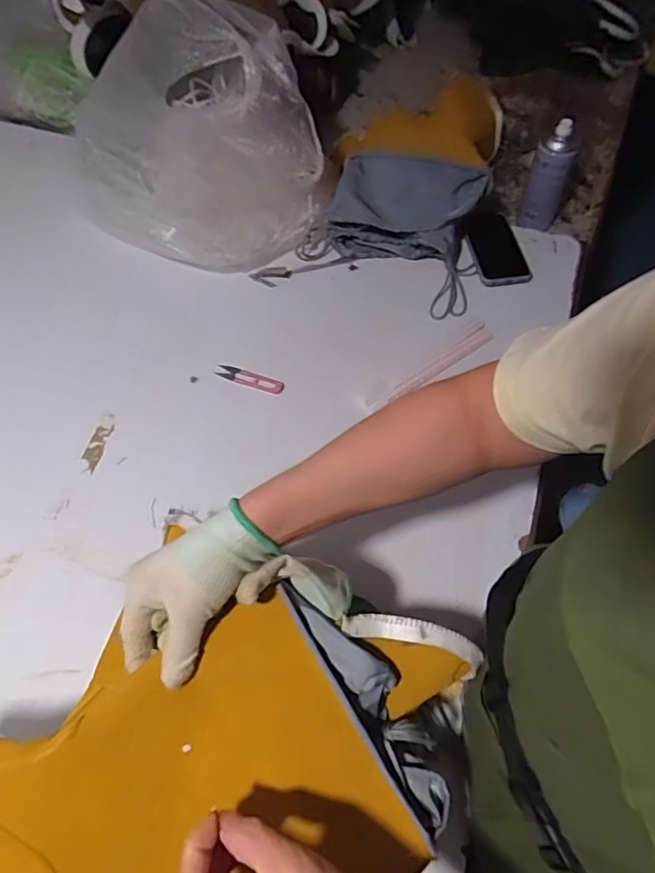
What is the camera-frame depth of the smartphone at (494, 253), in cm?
87.4
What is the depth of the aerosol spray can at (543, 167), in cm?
95.0
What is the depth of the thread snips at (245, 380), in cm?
79.0
